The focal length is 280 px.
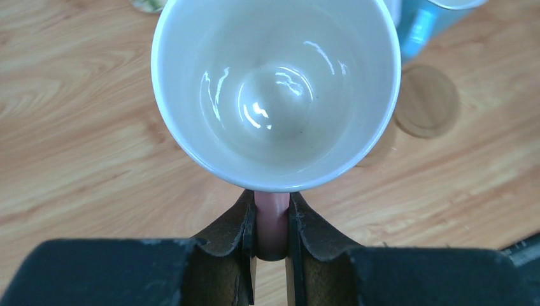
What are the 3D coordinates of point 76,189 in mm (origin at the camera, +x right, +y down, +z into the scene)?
(-221, 37, 304)

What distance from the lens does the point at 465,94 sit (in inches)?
13.69

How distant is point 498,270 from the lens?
0.03m

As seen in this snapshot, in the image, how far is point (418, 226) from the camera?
32.7 cm

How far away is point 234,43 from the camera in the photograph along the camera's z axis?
0.12 meters

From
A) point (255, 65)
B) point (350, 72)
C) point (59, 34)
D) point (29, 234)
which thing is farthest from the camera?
point (59, 34)

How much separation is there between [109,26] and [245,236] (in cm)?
35.4

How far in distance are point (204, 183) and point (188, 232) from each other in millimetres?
57

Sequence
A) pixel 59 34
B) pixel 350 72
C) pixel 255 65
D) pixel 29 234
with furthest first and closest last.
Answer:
pixel 59 34, pixel 29 234, pixel 255 65, pixel 350 72

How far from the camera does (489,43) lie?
14.04 inches

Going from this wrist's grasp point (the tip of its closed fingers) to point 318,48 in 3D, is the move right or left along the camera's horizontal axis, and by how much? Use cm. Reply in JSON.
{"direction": "right", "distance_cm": 2.1}

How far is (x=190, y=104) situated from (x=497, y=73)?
0.41m

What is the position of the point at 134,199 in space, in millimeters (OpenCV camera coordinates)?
(-158, 49, 307)

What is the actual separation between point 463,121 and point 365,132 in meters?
0.33

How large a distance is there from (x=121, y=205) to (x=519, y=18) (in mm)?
555

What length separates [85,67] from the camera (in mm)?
317

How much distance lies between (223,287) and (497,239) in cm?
40.3

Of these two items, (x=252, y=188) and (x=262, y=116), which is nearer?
(x=252, y=188)

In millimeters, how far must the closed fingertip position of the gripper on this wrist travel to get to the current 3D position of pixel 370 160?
215

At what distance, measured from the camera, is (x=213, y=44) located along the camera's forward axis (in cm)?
11.2

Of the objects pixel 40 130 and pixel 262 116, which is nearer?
pixel 262 116

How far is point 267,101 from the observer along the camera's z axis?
0.14m

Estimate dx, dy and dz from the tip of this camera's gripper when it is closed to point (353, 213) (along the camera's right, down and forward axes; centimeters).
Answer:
(9.3, 5.1, 17.4)

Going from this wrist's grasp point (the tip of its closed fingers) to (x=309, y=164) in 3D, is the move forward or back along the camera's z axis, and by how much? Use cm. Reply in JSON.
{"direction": "back", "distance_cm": 4.1}

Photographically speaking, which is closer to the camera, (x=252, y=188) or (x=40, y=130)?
(x=252, y=188)

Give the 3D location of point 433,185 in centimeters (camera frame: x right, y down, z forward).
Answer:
(19.3, 3.6, 33.3)

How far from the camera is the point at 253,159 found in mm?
121
